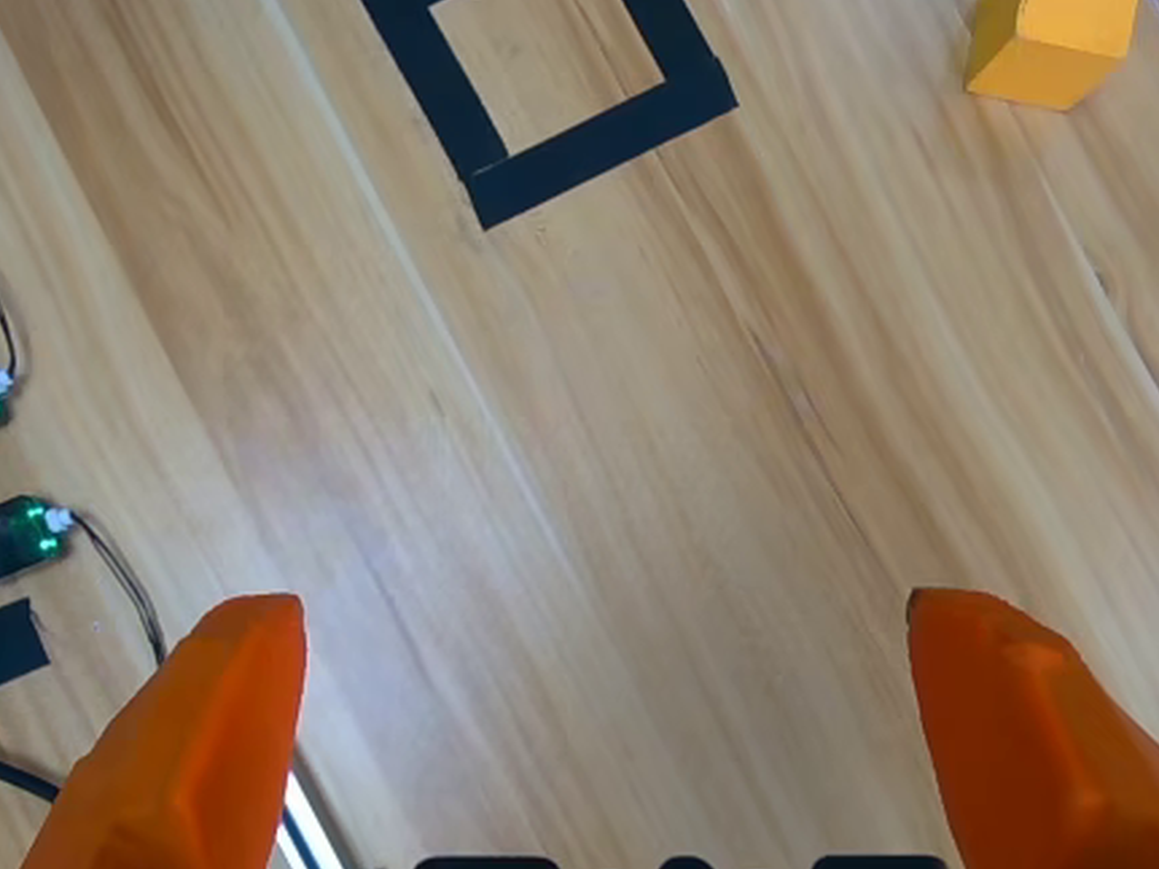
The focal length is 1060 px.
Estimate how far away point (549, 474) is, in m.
0.371
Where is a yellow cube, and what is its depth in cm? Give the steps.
Location: (1055, 14)
Edge pixels: (979, 1), (1130, 29)
Span in pixels = √((1130 - 979)² + (29 - 1)²) = 154 px
True span ≈ 5.2 cm
Distance = focal length · true span / span in pixels = 1060 · 5.2 / 154 = 35.8 cm
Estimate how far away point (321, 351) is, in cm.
37.0
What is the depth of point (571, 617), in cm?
37.1
